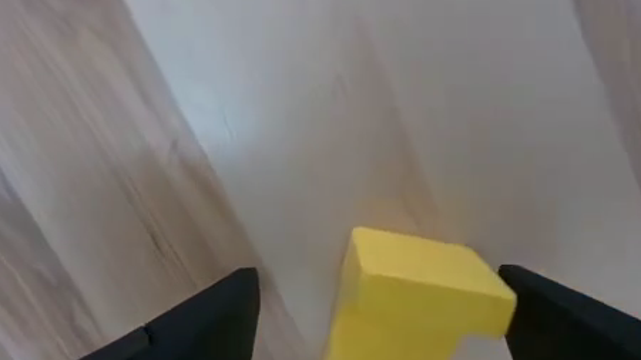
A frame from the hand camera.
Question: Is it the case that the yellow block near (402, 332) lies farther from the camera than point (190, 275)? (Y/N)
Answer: N

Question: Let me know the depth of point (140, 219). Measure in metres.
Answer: 0.111 metres

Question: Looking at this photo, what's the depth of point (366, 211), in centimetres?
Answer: 11.1 centimetres

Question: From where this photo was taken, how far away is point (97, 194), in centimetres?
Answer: 11.0 centimetres

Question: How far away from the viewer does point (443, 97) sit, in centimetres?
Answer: 10.6 centimetres

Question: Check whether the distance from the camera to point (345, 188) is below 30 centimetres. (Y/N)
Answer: Y

